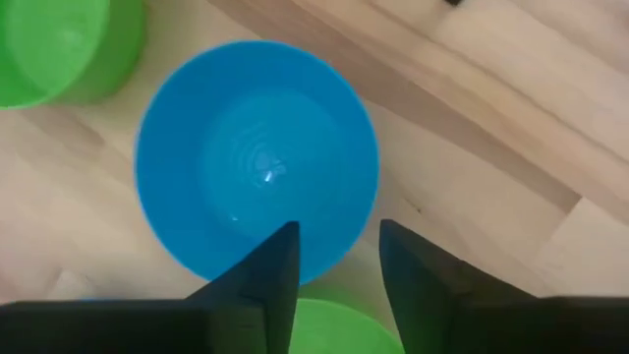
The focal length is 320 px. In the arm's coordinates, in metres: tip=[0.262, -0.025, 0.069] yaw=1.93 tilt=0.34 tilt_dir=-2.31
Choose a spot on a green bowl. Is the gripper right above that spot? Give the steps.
Green bowl: at (71, 39)
Where the gripper would land: (350, 206)
Error right in the image ≈ -0.178 m
Error up in the image ≈ 0.100 m
Image right, in the arm's axes = (cos(yaw), sin(yaw)) = (cos(1.93), sin(1.93)) = (-0.352, 0.936)
Image up, in the arm's axes = (-sin(yaw), cos(yaw)) = (-0.936, -0.352)
Move = error right · image right + error up · image up = -0.178 · (-0.352, 0.936) + 0.100 · (-0.936, -0.352) = (-0.031, -0.202) m
Goal = tip + move = (0.262, -0.025) + (-0.031, -0.202) = (0.231, -0.227) m
Distance to move = √((-0.031)² + (-0.202)²) = 0.204 m
Lined up (within 0.02 m)? 0.204 ≥ 0.02, so no
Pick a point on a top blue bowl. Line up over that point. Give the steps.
Top blue bowl: at (257, 158)
Where the gripper would land: (350, 206)
Error right in the image ≈ -0.057 m
Error up in the image ≈ 0.025 m
Image right, in the arm's axes = (cos(yaw), sin(yaw)) = (cos(1.93), sin(1.93)) = (-0.352, 0.936)
Image up, in the arm's axes = (-sin(yaw), cos(yaw)) = (-0.936, -0.352)
Move = error right · image right + error up · image up = -0.057 · (-0.352, 0.936) + 0.025 · (-0.936, -0.352) = (-0.003, -0.062) m
Goal = tip + move = (0.262, -0.025) + (-0.003, -0.062) = (0.259, -0.087) m
Distance to move = √((-0.003)² + (-0.062)²) = 0.062 m
Already lined up (within 0.02 m)? 0.062 ≥ 0.02, so no
